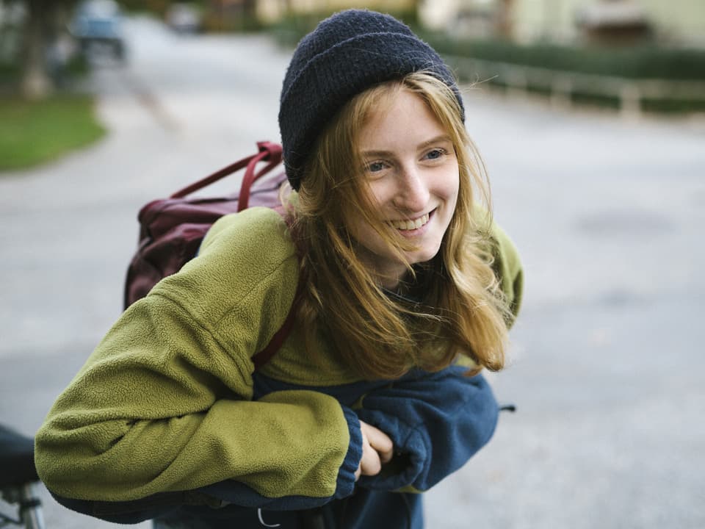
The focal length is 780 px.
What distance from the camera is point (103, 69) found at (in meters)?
27.2

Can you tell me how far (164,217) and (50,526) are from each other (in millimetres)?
1896

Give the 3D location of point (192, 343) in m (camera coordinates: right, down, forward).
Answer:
(-0.28, 0.14, 1.34)

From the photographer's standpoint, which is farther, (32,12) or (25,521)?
(32,12)

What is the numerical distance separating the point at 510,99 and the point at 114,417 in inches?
719

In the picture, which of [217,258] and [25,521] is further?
[25,521]

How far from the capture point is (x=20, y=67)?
22.9 meters

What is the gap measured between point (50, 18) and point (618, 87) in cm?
1419

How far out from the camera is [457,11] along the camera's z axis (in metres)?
33.6

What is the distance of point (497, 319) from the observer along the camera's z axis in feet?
5.52

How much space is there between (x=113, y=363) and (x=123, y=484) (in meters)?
0.22

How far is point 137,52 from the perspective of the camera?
36.3 m

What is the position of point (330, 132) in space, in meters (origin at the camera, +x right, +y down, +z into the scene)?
(-0.04, -0.24, 1.42)

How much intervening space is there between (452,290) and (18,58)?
2648 cm

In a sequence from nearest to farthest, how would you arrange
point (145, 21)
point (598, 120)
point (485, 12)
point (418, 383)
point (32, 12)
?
point (418, 383) → point (598, 120) → point (32, 12) → point (485, 12) → point (145, 21)

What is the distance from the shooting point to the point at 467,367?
1.73 m

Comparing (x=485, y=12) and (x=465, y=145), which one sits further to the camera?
(x=485, y=12)

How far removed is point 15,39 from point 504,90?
821 inches

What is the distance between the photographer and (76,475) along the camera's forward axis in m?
1.33

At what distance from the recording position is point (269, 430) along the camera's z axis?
1.40 metres

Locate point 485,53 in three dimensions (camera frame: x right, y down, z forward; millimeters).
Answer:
(3653, -5787, 21266)

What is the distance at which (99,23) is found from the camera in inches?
1261

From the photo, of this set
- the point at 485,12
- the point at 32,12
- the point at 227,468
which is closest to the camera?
the point at 227,468
